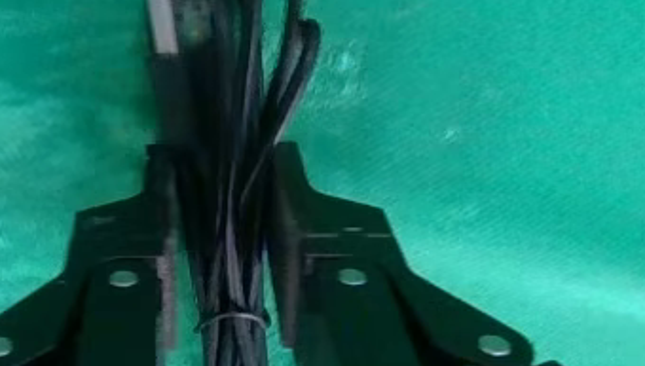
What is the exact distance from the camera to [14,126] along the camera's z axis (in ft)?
0.477

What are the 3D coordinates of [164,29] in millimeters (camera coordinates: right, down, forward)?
(-28, -27, 143)

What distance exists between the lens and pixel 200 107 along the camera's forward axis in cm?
14.0

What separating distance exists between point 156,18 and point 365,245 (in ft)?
0.187

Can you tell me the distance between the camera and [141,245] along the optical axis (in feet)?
0.374

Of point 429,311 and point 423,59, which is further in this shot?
point 423,59

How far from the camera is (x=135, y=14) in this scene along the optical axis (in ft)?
0.485

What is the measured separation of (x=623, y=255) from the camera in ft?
0.661

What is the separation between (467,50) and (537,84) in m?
0.018

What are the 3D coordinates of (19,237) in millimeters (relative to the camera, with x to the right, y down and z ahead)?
(-58, 11, 151)

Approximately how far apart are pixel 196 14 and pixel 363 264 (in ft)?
0.188

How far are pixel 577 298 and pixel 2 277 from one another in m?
0.128

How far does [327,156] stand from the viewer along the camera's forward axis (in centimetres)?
16.9

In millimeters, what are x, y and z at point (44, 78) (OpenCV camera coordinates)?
(-51, -19, 145)

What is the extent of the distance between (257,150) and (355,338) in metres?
0.049

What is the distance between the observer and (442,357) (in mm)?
103

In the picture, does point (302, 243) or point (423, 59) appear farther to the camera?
point (423, 59)

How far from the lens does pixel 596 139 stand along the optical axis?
0.190 m

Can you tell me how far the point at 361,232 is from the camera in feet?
0.404

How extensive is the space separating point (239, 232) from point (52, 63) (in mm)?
46
